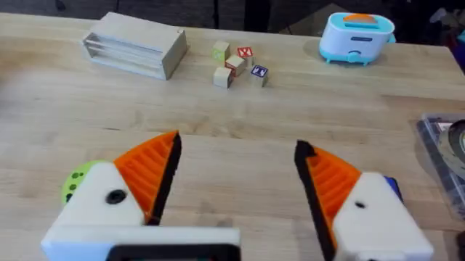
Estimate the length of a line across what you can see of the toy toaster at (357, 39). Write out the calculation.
Actual size ≈ 9.7 cm
Edges: (356, 62), (359, 14)
Size in the image = √((359 − 356)² + (62 − 14)²) = 48 px
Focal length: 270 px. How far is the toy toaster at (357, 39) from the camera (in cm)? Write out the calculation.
Distance = focal length × actual size ÷ size in the image = 270 × 9.7 ÷ 48 = 54.6 cm
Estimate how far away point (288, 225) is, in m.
0.401
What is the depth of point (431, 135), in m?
0.473
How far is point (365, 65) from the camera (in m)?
0.608
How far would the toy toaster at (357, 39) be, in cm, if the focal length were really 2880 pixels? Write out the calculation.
Distance = focal length × actual size ÷ size in the image = 2880 × 9.7 ÷ 48 = 582.0 cm
